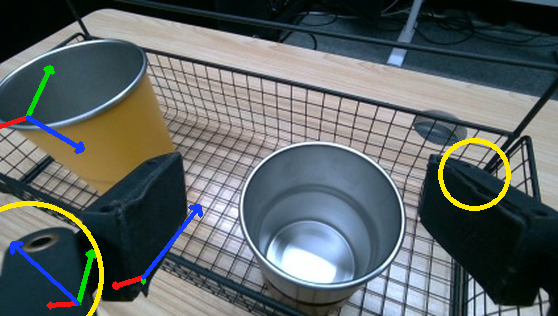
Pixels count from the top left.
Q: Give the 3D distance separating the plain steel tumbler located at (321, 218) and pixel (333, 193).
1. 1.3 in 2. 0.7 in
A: 1
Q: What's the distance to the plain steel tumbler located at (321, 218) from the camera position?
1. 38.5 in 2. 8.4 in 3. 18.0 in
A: 2
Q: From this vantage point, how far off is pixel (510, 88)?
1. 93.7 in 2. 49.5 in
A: 2
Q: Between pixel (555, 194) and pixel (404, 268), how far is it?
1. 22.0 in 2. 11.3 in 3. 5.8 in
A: 3
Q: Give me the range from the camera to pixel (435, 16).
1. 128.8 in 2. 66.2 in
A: 2
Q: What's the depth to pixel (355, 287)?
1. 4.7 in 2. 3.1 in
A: 1
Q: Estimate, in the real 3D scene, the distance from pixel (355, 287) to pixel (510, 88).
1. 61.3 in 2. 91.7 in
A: 1
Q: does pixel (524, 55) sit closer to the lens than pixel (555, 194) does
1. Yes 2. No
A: 2
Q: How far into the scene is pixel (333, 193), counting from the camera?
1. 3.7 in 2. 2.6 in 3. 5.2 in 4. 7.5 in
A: 4
